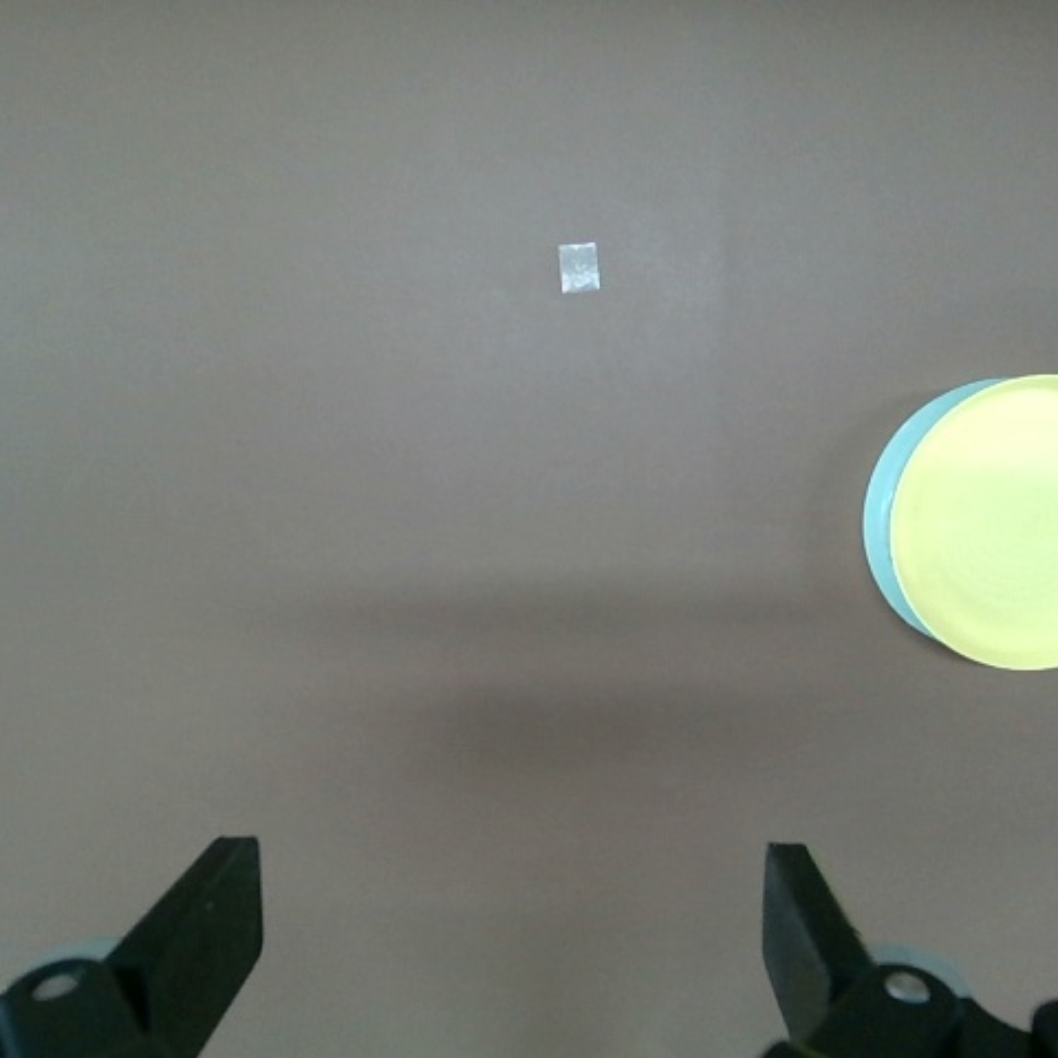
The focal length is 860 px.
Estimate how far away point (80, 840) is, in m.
0.616
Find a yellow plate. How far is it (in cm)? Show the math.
Location: (1034, 530)
Endpoints: (1039, 375), (1039, 668)
Apparent span = 668 − 375 = 293 px
Physical span ≈ 18.5 cm
Distance = focal length × physical span / apparent span = 860 × 18.5 / 293 = 54.3 cm
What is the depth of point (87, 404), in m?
0.563
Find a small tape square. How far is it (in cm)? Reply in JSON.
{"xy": [578, 265], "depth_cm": 53.9}
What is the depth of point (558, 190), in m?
0.532
